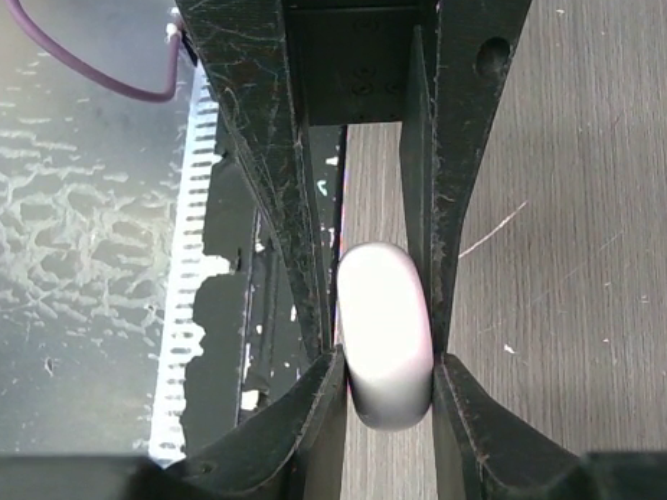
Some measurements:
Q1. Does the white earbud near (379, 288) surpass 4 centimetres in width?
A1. no

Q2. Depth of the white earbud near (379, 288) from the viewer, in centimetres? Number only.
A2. 13

